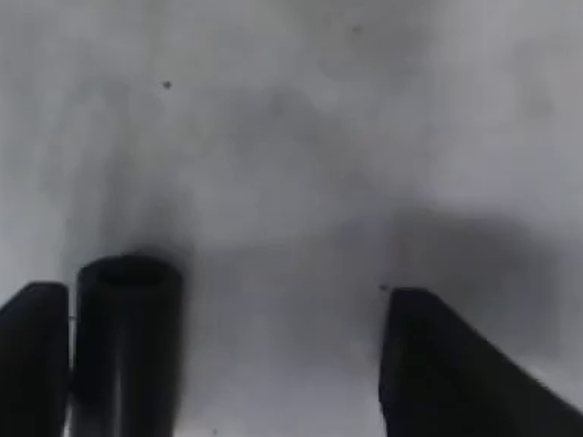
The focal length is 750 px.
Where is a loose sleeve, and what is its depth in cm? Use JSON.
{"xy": [124, 369], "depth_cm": 12.2}
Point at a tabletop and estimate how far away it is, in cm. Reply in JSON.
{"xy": [341, 34], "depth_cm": 12.1}
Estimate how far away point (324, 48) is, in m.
0.12
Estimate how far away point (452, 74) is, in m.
0.12
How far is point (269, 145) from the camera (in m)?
0.12
